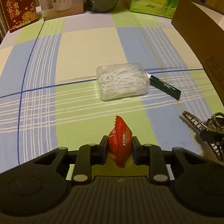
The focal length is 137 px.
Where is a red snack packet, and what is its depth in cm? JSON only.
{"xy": [120, 136], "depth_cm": 12.9}
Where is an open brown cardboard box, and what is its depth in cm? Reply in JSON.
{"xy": [215, 62], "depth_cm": 25.8}
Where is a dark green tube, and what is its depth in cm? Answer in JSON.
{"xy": [166, 87], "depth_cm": 24.4}
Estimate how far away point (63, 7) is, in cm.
30.6
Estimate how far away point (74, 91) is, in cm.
22.6
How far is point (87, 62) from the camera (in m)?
0.26
